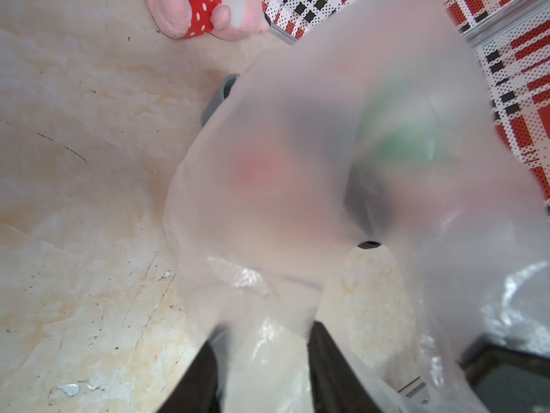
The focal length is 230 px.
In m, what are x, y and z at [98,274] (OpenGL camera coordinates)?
(-0.180, -0.065, -0.231)

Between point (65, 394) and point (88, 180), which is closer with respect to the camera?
point (65, 394)

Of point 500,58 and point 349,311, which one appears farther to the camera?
point 500,58

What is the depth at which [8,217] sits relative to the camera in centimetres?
20.1

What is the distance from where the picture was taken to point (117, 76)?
283 millimetres

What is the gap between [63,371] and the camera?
7.94 inches

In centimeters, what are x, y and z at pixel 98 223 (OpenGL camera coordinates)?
(-18.8, -1.7, -24.0)

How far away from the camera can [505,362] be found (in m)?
0.074

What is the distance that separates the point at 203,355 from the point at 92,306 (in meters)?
0.221

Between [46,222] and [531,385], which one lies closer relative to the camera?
[531,385]

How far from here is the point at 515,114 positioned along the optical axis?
21.25 inches

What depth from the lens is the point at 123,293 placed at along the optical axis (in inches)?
9.47

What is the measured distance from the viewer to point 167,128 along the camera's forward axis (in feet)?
1.009

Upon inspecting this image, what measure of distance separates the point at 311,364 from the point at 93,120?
1.036 feet

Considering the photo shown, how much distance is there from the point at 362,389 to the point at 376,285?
507 mm

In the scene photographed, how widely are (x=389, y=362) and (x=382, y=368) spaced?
28 millimetres

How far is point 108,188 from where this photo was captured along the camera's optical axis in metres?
0.252
